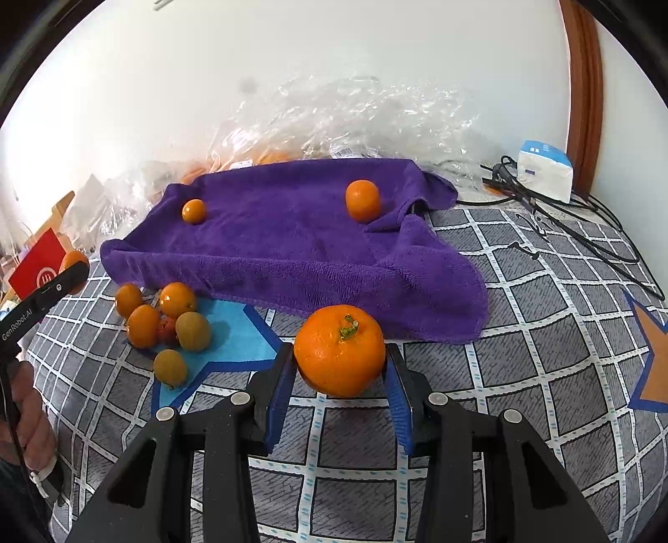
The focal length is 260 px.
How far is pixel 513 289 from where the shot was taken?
15.7 cm

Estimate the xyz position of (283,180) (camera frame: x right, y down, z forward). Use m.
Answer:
(-0.075, -0.140, 0.321)

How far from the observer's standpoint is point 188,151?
0.449 metres

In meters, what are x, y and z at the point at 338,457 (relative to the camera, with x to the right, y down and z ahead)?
(0.000, 0.082, 0.103)

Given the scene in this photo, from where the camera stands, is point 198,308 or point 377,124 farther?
point 377,124

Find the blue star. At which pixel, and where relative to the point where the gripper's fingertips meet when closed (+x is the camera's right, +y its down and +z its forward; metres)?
[234, 338], offset (-0.073, 0.001, 0.035)

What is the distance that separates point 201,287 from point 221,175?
0.792 ft

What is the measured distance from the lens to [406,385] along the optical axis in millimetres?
85

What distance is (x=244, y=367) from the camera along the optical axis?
148 millimetres

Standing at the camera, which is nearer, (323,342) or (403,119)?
(323,342)

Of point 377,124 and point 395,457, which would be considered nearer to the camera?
point 395,457

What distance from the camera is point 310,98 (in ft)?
1.136

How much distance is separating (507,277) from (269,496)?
8.17 inches

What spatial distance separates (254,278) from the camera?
0.538ft

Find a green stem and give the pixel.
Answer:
[352,328]

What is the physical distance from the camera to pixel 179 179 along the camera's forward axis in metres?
0.361

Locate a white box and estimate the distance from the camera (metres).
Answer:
(545, 169), 0.241 metres

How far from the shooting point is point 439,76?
1.000ft

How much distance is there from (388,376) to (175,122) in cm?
62.3

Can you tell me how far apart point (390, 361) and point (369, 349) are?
1.1 centimetres
